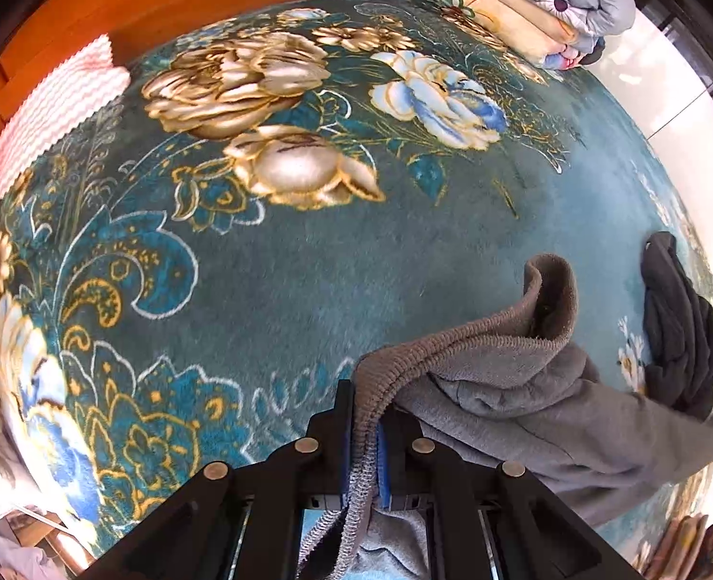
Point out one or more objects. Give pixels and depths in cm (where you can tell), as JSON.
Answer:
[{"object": "teal floral blanket", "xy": [256, 285], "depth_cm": 19.0}, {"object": "pink zigzag pillow", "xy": [56, 113]}, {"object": "grey fleece garment", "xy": [519, 395]}, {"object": "dark garment", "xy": [682, 337]}, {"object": "wooden headboard", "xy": [113, 2]}]

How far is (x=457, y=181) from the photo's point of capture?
10.21 inches

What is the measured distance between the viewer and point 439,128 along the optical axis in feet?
0.924

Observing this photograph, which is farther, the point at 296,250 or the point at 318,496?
the point at 296,250

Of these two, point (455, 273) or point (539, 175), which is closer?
point (455, 273)

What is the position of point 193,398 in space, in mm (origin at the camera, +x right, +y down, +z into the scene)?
(-102, 66, 155)

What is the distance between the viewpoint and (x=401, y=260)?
0.219m

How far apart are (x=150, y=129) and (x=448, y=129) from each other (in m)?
0.313

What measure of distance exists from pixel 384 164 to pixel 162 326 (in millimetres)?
221

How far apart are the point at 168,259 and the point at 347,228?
135mm

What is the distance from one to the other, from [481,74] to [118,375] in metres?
0.587

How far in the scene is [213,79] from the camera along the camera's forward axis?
0.239 meters

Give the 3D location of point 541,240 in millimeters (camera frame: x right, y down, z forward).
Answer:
(193, -54, 262)

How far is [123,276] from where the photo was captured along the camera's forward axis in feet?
0.545

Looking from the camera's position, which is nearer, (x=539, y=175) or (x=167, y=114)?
(x=167, y=114)

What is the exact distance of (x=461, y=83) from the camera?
330 millimetres

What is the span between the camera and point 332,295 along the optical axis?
198mm

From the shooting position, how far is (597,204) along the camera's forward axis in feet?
1.057
